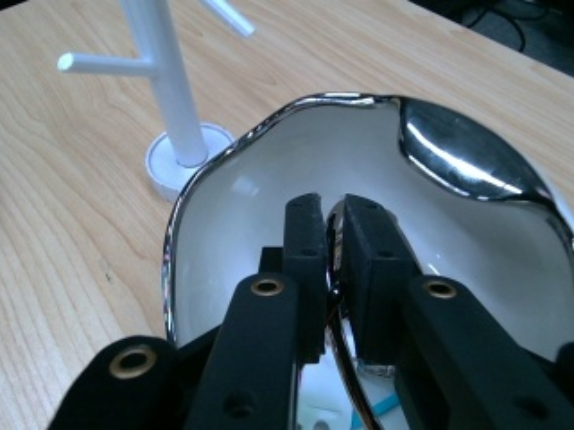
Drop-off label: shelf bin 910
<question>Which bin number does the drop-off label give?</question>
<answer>Bin 910</answer>
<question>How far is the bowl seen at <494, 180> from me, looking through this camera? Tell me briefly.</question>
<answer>Maybe 9.8 cm.</answer>
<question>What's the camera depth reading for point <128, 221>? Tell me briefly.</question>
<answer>Close to 24.0 cm.</answer>
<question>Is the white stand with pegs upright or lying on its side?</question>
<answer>The white stand is upright on the table.</answer>
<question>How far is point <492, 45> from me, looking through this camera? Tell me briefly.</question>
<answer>About 32.3 cm.</answer>
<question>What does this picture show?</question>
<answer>A black gripper reaches over a white bowl with a shiny silver rim on a wood-grain table, next to a white stand with pegs.</answer>
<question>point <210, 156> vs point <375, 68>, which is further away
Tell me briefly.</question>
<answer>Point <375, 68>.</answer>
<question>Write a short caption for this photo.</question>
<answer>Gripper over a silver-rimmed bowl</answer>
